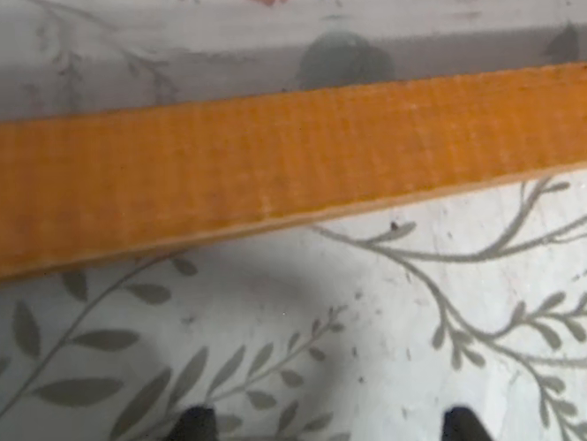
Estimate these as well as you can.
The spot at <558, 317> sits 13.8 cm from the camera.
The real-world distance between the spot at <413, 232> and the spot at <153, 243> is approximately 6.1 cm.
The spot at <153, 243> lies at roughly 8.6 cm from the camera.
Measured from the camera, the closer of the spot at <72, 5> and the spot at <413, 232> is the spot at <72, 5>.
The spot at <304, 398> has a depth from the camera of 11.9 cm.
